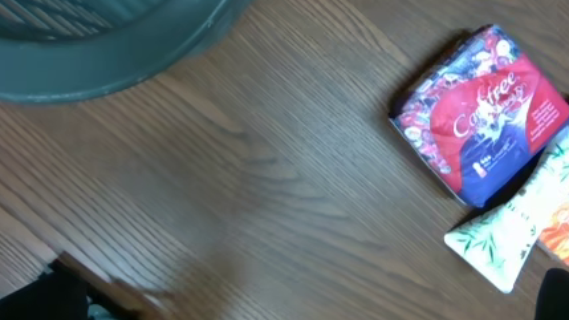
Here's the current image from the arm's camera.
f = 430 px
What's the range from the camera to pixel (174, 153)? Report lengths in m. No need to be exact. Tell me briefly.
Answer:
Close to 0.41 meters.
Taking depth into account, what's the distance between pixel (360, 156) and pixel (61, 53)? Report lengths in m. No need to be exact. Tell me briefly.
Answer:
Looks like 0.30 meters.
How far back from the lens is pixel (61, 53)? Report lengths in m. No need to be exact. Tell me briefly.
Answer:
It's 0.18 meters away.
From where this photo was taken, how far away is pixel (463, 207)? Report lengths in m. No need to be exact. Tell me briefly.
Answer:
0.44 meters or so.
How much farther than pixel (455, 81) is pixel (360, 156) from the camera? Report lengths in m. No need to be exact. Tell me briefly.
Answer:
0.06 meters.
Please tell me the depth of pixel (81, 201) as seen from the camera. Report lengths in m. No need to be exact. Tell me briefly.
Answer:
Its depth is about 0.41 meters.
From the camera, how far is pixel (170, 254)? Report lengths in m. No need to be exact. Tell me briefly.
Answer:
Maybe 0.42 meters.
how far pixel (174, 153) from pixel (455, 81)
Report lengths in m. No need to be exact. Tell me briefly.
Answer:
approx 0.27 meters
